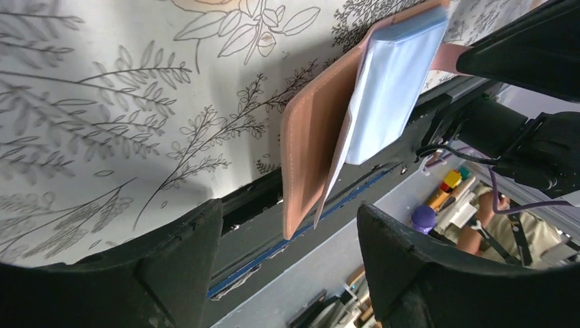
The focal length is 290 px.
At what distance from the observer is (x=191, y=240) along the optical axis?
10.1 cm

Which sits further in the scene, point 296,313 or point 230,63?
point 296,313

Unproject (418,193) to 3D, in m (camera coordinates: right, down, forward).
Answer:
(0.239, 0.049, 0.549)

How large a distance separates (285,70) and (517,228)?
1437mm

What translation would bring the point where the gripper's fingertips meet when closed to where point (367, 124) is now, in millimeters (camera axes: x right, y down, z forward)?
(51, -47, 40)

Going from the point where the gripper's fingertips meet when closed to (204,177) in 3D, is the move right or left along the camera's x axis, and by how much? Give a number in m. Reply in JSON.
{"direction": "left", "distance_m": 0.039}

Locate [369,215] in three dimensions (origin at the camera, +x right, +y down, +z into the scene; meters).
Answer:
(0.032, 0.020, 0.120)

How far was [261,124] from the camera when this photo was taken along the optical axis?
0.472 feet

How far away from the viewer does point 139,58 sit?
8.8 cm

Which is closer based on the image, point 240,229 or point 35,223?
point 35,223

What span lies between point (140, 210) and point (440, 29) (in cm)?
19.1

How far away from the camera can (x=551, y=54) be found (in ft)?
0.607

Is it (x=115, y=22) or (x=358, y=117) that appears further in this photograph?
(x=358, y=117)

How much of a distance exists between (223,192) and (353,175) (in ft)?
0.475

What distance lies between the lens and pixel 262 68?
0.123 meters

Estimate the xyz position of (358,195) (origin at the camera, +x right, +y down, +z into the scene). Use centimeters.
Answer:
(6.9, 3.0, 30.5)

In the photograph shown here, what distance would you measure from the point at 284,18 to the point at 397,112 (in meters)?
0.121

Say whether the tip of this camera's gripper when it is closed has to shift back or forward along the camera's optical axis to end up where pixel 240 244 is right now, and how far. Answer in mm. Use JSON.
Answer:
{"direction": "forward", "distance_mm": 53}

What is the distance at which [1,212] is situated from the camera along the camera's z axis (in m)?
0.089

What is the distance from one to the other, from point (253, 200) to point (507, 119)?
334mm

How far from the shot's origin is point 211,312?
9.05 inches

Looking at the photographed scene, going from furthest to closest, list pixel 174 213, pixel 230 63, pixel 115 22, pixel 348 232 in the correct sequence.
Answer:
pixel 348 232
pixel 174 213
pixel 230 63
pixel 115 22

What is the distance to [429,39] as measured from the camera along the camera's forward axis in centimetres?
17.3

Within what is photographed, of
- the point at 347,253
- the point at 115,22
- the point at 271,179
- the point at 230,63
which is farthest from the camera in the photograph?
the point at 347,253

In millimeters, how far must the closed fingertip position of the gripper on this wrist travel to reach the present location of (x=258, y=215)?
51

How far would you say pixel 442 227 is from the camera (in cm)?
137.4

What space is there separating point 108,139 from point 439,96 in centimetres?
31.3
